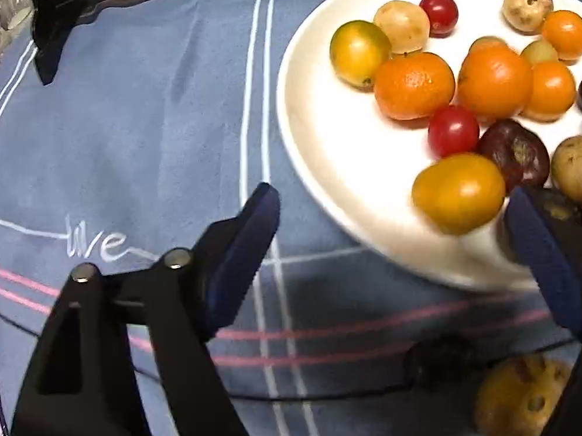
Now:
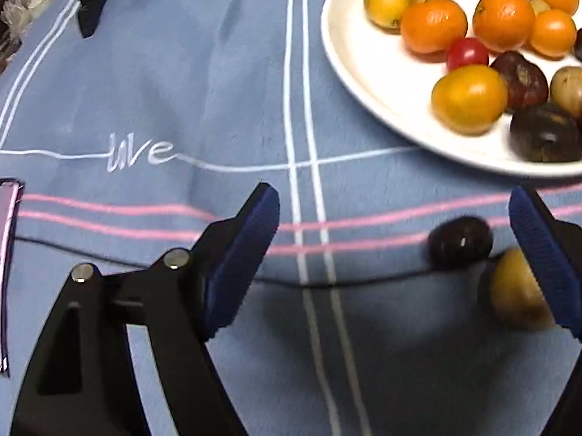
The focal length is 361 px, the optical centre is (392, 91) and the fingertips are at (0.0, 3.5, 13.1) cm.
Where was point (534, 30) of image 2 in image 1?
[532, 93]
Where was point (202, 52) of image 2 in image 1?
[155, 115]
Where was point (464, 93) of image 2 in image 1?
[452, 194]
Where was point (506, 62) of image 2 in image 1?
[499, 136]
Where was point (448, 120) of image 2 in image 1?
[433, 221]
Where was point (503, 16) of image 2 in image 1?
[495, 80]
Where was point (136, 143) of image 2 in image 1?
[88, 233]
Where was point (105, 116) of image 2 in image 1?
[61, 190]
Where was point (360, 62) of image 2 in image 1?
[325, 142]
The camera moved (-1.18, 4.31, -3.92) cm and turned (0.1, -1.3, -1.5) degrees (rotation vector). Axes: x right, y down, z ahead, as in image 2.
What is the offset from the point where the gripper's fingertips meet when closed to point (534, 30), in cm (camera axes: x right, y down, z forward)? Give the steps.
Match in image 1: (532, 93)
Lens distortion: small
Corrected for the turn = (532, 93) rotated by (-0.1, 1.3, 1.5) degrees = (541, 97)
Parallax in y = 97 - 30 = 67 px
Pixels from centre = 97 - 91 = 6 px
Depth = (focal length * move down - pixels from centre * move ahead) / parallax = (361 * 4.31 - 6 * (-3.92)) / 67 = (1555.91 - (-23.52)) / 67 = 1579.43 / 67 = 23.6 cm
Right of the camera: about 10.0 cm
Down from the camera: about -4.2 cm
From the fingertips = (right, down, depth) - fingertips = (10.0, -4.2, 23.6) - (0.0, 3.5, 13.1) = (10.0, -7.7, 10.5) cm
Would the fingertips close on that exact spot? no
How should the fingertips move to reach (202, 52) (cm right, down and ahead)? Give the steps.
Match in image 1: (155, 115)
Lens distortion: too large to triangulate
Estimated depth: about 25.2 cm
Right of the camera: about -14.8 cm
Down from the camera: about -3.0 cm
From the fingertips = (right, down, depth) - fingertips = (-14.8, -3.0, 25.2) - (0.0, 3.5, 13.1) = (-14.8, -6.5, 12.1) cm
Would the fingertips close on that exact spot? no
